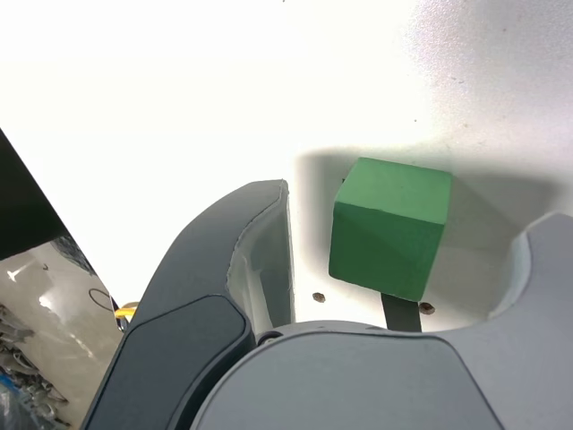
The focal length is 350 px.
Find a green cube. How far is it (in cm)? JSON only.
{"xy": [390, 205], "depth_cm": 12.7}
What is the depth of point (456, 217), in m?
0.156
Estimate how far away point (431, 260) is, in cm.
12.7
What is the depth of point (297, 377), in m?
0.054
